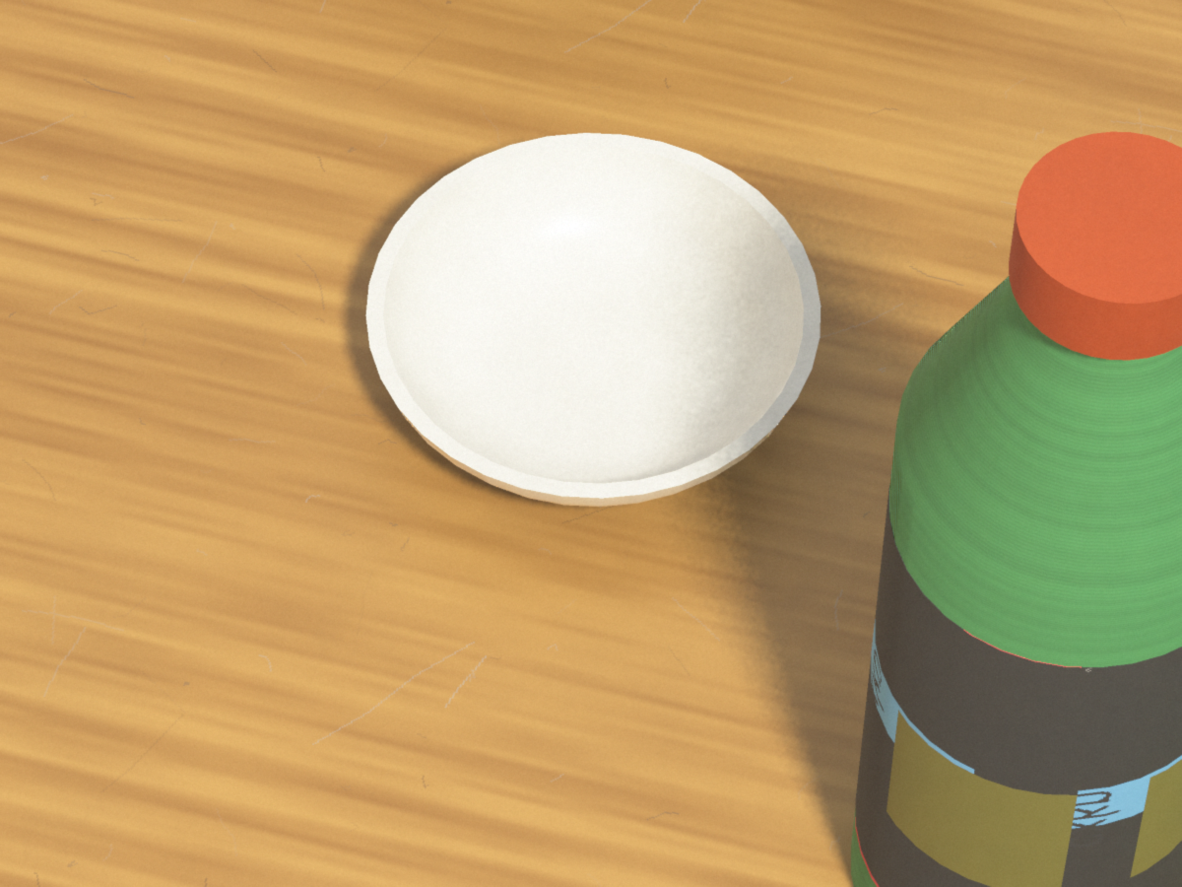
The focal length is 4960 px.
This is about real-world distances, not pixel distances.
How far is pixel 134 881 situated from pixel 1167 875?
17.1 centimetres

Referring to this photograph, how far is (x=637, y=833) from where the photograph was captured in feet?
2.72

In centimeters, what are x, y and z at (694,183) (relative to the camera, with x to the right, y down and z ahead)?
(1.9, -4.7, 88.8)

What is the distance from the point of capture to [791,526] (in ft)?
2.84

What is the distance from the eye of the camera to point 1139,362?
689 millimetres

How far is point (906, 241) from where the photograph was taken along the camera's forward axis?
902mm

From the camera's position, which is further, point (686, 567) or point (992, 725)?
point (686, 567)

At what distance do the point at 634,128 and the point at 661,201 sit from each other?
0.03 metres

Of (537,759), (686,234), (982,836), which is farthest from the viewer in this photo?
(686,234)

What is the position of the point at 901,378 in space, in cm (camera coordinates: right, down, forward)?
(5.5, -1.2, 88.5)

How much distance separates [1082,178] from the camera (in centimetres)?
68.7

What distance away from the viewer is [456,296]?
886 mm

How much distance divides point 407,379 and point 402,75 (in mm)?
81

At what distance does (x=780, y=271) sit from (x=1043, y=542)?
0.18m

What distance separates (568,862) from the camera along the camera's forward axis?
826 millimetres

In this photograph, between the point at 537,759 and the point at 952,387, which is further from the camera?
the point at 537,759

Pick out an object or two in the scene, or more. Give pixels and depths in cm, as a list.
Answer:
- bowl (593, 318): 88.6 cm

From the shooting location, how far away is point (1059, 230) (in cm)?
68.1
